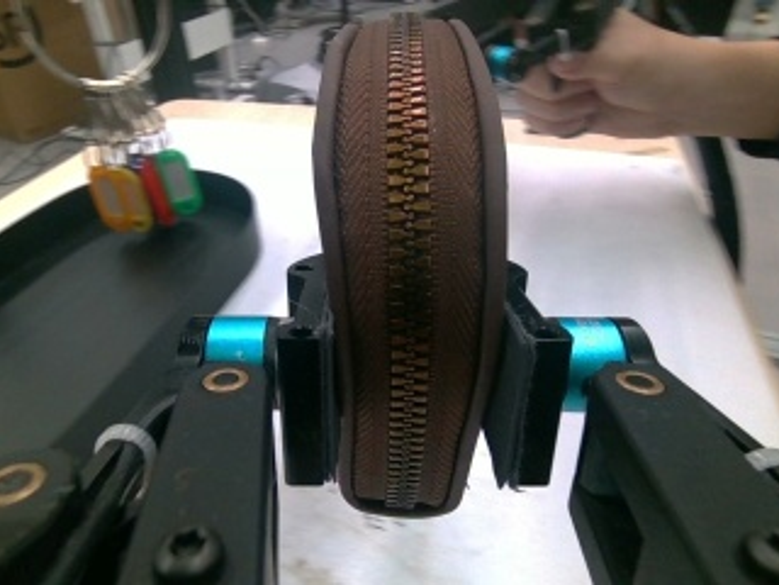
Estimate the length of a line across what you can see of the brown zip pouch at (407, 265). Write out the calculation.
Real size ≈ 2.7 cm
Edge pixels: (327, 265), (505, 265)
Apparent size = 505 − 327 = 178 px
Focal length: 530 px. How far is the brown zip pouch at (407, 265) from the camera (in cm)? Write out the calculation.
Depth = focal length × real size / apparent size = 530 × 2.7 / 178 = 8.0 cm
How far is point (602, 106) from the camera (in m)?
0.33
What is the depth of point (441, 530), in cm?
20.0
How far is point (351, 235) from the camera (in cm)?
7.7
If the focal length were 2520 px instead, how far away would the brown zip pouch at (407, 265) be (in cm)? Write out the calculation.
Depth = focal length × real size / apparent size = 2520 × 2.7 / 178 = 38.2 cm
